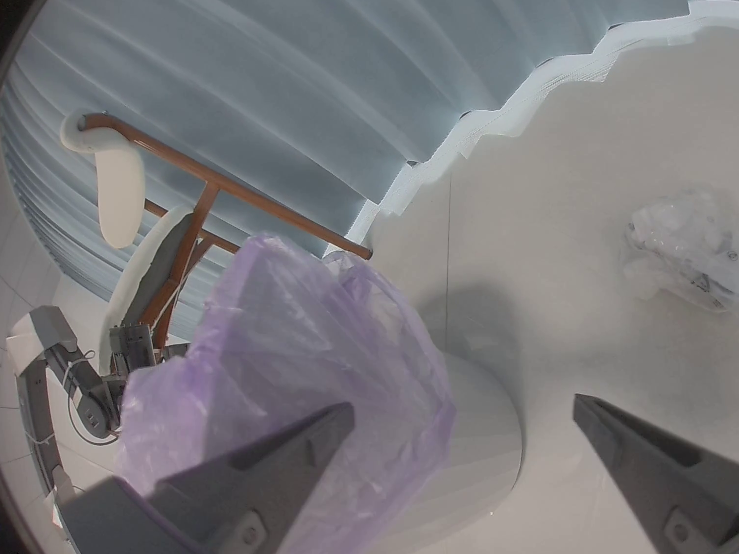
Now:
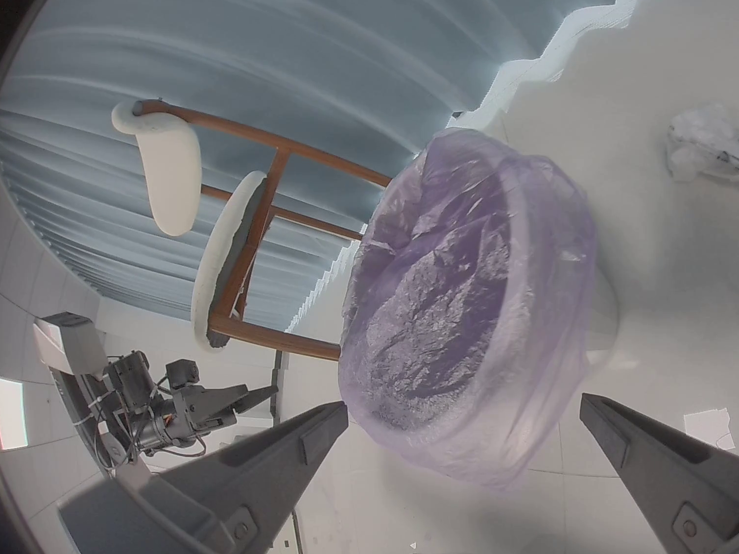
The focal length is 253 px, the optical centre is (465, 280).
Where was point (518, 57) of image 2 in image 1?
[478, 107]
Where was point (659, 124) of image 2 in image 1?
[619, 209]
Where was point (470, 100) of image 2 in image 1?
[419, 150]
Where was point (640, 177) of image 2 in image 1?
[583, 280]
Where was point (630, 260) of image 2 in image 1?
[550, 392]
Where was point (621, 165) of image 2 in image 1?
[563, 259]
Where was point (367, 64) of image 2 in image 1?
[318, 98]
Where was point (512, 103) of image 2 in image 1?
[465, 159]
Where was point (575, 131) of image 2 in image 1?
[519, 204]
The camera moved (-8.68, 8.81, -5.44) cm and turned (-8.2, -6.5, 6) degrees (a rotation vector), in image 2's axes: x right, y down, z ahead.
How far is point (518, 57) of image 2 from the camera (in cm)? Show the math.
In image 1: (478, 107)
Lens distortion: too large to triangulate
Depth by eye ≈ 47.4 cm
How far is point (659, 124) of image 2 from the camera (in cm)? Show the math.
In image 1: (619, 209)
Lens distortion: too large to triangulate
Depth by eye ≈ 26.8 cm
